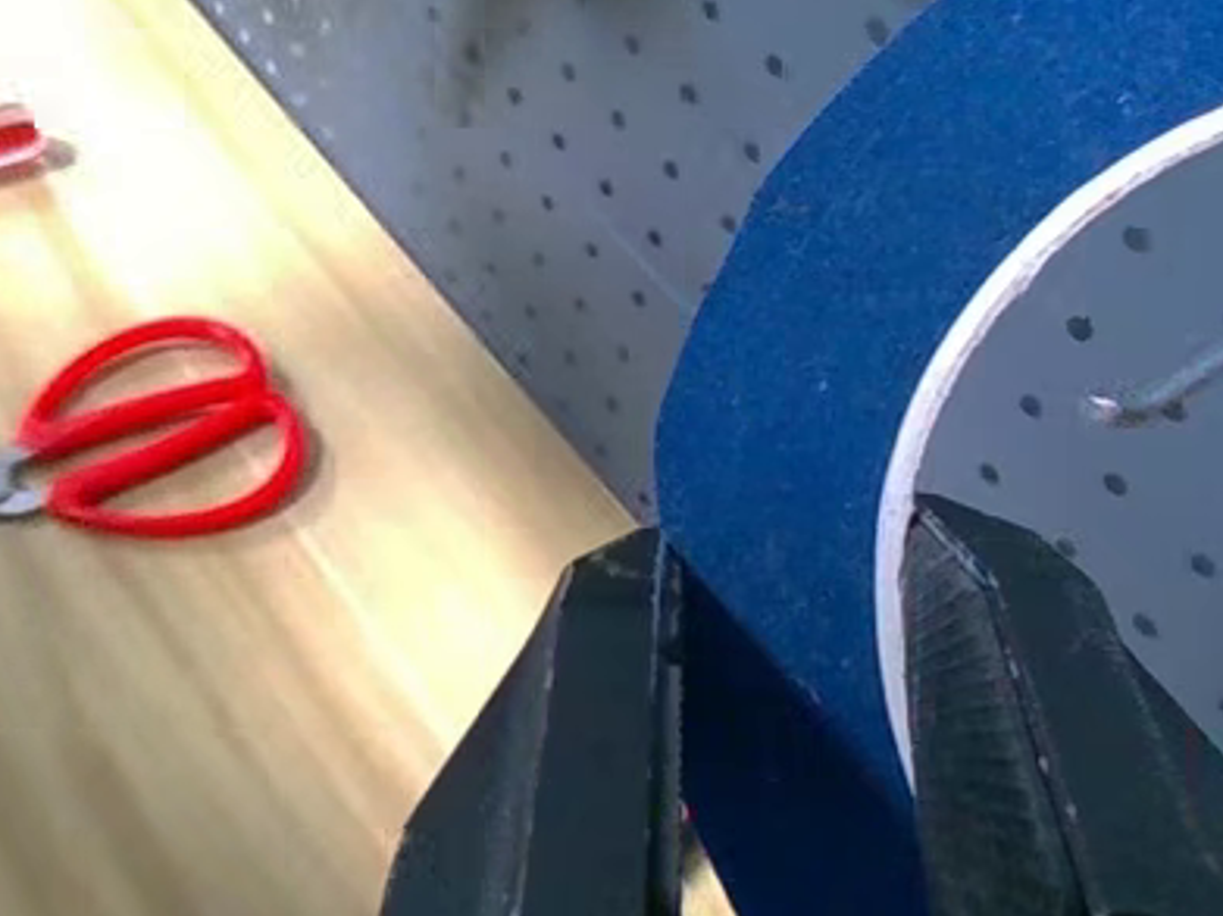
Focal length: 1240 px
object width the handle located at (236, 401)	7.6 centimetres
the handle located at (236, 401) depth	43.0 centimetres
